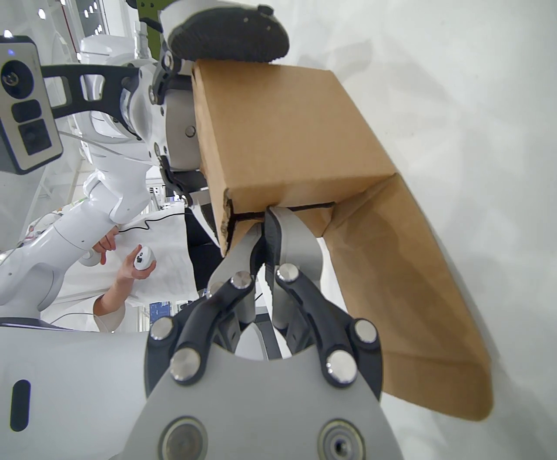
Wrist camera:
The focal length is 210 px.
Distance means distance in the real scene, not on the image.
[INFO] point column 473, row 359 to point column 53, row 113 straight line: 263 millimeters.
[INFO] which nearer point column 321, row 307 vs point column 108, row 385: Point column 321, row 307.
[INFO] depth order point column 452, row 136 vs point column 53, row 113 - farther: Point column 53, row 113.
[INFO] point column 371, row 19 depth from viewpoint: 89 millimeters.
[INFO] point column 168, row 45 distance to camera: 83 millimeters.
[INFO] estimated depth of point column 473, row 359: 70 millimeters.
